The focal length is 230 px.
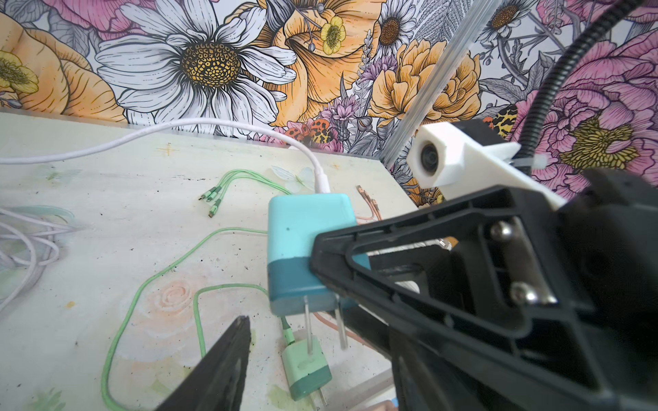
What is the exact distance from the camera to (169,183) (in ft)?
1.22

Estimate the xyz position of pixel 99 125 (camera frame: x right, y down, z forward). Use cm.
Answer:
(-38.3, -11.6, 39.9)

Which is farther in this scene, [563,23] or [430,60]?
[430,60]

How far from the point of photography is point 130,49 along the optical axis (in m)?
0.39

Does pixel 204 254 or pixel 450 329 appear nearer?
pixel 450 329

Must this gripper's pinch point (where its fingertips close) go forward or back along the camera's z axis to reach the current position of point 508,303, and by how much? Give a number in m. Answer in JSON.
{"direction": "back", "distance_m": 0.023}

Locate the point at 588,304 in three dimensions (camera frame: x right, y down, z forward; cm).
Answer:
(7.3, 2.7, 6.3)

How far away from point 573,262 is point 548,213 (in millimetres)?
18

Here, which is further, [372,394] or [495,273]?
[372,394]

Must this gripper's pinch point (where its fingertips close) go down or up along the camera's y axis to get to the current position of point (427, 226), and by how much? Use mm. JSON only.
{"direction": "up", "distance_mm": 41}

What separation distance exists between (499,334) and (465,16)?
2.487ft

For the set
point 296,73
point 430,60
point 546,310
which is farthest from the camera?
point 430,60

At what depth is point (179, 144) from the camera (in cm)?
44.5

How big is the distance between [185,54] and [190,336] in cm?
43.1

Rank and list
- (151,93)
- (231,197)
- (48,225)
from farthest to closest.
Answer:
1. (151,93)
2. (231,197)
3. (48,225)

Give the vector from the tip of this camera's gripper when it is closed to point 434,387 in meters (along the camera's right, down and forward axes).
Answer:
(0.032, -0.002, -0.031)

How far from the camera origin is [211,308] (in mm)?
273

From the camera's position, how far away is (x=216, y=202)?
1.239 ft

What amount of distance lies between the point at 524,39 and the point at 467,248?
0.67 meters

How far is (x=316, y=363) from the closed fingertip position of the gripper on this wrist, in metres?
0.19

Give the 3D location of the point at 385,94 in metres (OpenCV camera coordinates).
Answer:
(0.180, -0.270, 0.646)

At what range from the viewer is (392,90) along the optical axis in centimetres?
64.7

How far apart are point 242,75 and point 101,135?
0.868 feet

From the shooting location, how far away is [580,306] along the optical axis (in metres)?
0.06

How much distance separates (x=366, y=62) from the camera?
56.1cm

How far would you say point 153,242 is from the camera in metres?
0.30

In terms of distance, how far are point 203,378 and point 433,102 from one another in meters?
0.79
